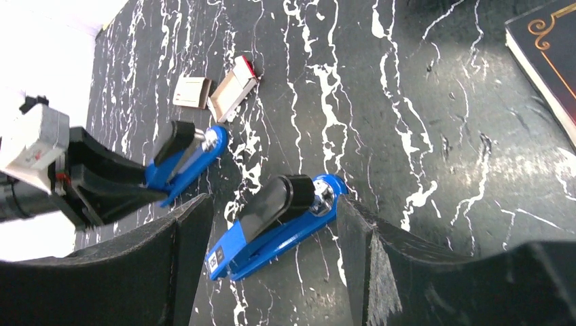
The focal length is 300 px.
What's the z-distance of the spot at pixel (278,110) from the camera? [inches] Round it. 12
i need the depth for the small red-and-white box @ (234,91)
[inches] Round it. 13
which one closer to camera, the spot at pixel (53,222) or the tan card tray @ (191,91)? tan card tray @ (191,91)
If I'm looking through this camera, how far away is the spot at pixel (494,35)? [inches] Round it. 7
what depth is the spot at pixel (454,71) at
[inches] Round it. 8
I'm wondering how far the small red-and-white box @ (234,91) is from the tan card tray @ (191,91). [inches] Round it. 3
